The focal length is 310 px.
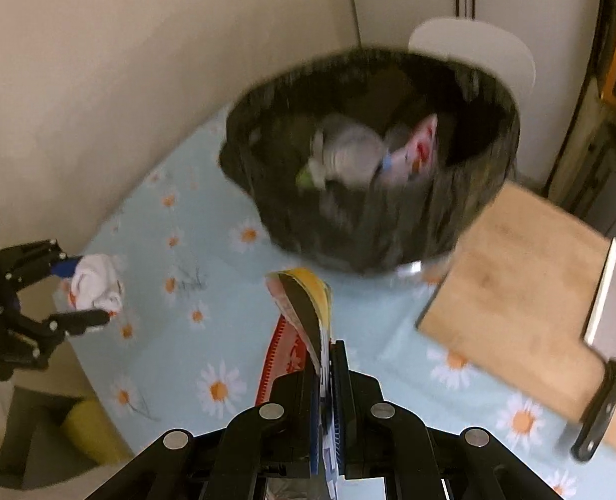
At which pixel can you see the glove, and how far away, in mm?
(96, 288), 199 mm

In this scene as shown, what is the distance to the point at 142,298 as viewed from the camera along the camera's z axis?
1.353 feet

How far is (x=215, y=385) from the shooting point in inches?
12.59

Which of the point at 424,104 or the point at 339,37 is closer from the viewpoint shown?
the point at 424,104

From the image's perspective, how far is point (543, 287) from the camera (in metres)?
0.273

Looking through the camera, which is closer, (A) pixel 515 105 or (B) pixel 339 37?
(A) pixel 515 105

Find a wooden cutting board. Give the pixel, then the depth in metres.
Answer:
(534, 303), 0.267 metres

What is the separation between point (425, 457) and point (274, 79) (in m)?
0.339

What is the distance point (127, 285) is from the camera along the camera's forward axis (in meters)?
0.434

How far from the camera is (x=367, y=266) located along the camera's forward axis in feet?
0.782

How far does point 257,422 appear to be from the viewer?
2.83 inches

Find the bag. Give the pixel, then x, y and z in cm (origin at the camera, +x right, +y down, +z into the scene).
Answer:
[369,162], at (7.0, -10.2, 34.3)

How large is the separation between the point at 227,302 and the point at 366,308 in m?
0.172

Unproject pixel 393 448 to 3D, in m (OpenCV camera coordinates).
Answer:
(0.021, 0.047, 0.061)

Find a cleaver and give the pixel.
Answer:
(614, 328)

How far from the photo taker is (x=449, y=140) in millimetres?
327

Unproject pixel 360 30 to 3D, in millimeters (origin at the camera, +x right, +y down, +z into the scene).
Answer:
(231, -1033, 1161)

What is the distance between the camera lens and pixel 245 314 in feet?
1.183

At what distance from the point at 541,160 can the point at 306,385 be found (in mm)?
1522

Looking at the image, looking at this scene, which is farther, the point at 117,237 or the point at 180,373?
the point at 117,237

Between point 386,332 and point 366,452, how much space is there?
25.9 cm
